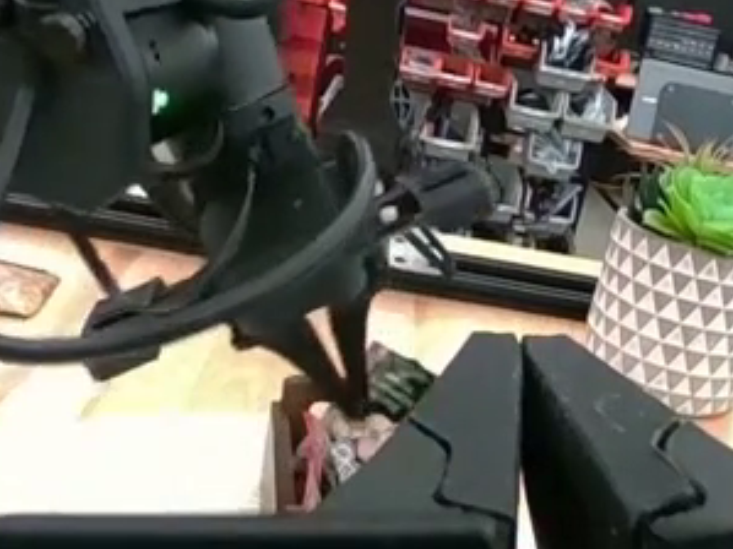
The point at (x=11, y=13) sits 9.2 inches from the camera.
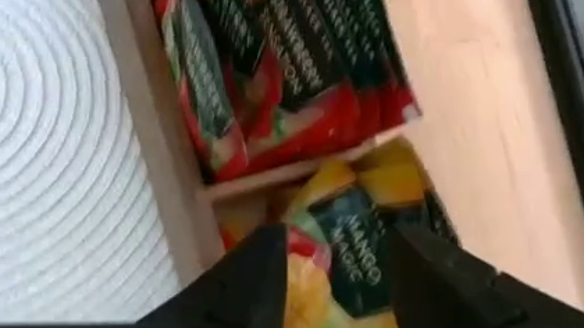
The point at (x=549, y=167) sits 11.6 inches from the camera.
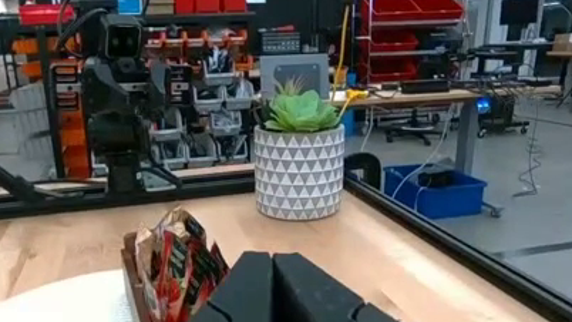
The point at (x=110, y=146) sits 26.8 inches from the camera.
